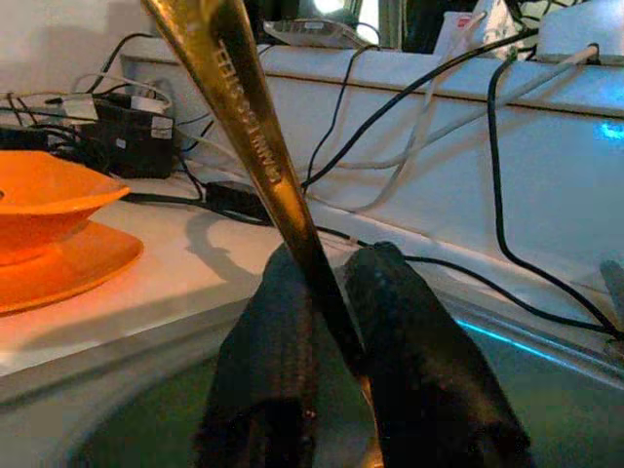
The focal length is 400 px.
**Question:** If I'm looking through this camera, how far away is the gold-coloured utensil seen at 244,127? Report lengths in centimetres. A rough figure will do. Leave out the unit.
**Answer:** 6

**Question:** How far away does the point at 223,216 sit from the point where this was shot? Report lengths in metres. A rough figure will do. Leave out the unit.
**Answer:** 0.52

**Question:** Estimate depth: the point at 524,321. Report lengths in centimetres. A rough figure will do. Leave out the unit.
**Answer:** 37

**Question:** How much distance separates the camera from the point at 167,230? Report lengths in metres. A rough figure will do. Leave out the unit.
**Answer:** 0.43

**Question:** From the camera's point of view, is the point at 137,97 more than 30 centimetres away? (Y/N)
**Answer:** Y

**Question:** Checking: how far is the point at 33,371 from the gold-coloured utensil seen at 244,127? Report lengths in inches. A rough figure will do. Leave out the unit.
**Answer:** 8

